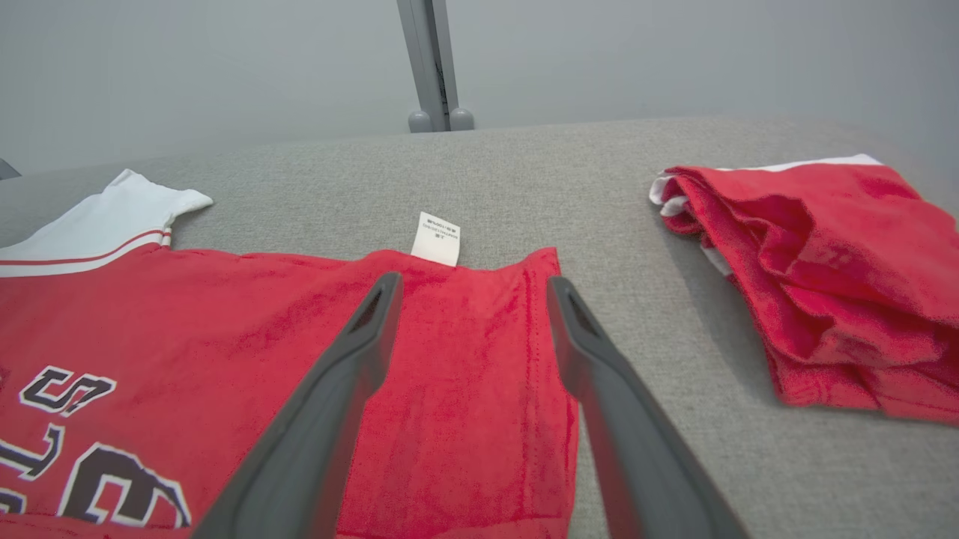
Question: In this gripper camera view, is the small white label too wide to fit between fingers that open to 0.052 meters? Answer yes or no.
Answer: No

Question: For the small white label to reach the red cloth seen at (464, 374), which vertical direction in the image does it need to move?
Answer: Down

